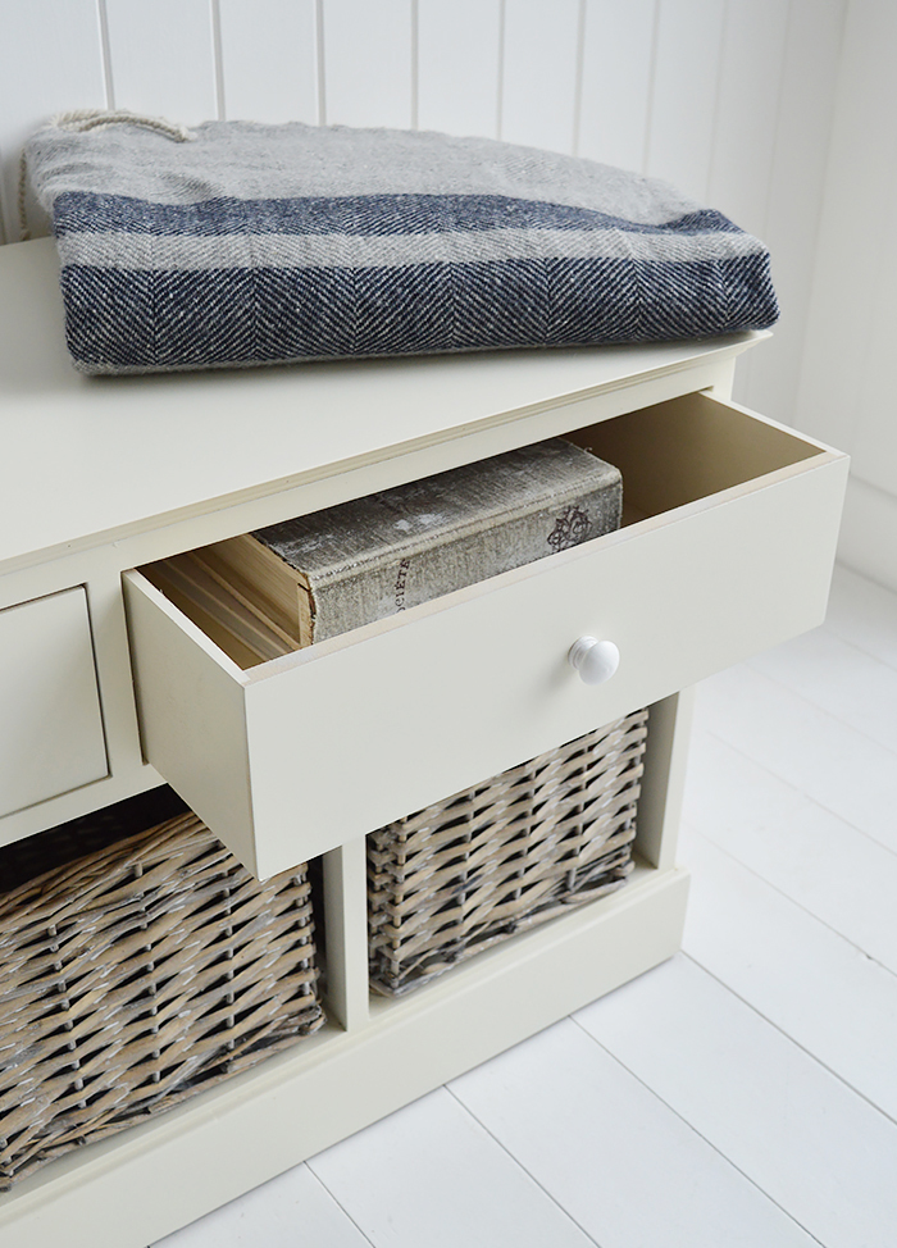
I'd like the distance from the camera to the wicker basket located at (504, 856).
113.9 cm, roughly.
Where along the depth axis is the spot at pixel (354, 424), counting from the camera?
The spot at pixel (354, 424) sits about 93.5 cm away.
What is the true 3D distance from the folded blanket located at (369, 247) to the old book located at (396, 546)?
Somewhere around 14.9 cm.
How far do you reckon the open drawer located at (499, 645) is from the wicker basket located at (504, 856)?
About 27.2 cm.
From the camera's viewpoint, is the spot at pixel (383, 911) closer in than the open drawer located at (499, 645)?
no
Give me the depth of the old book.
Approximately 94.3 cm.
Please compute the straight-line distance between the spot at pixel (383, 911) and the spot at pixel (286, 754).
I get 28.8 cm.
Can you tell how far the folded blanket located at (369, 247) is from the camera?
Maybe 95.7 cm.
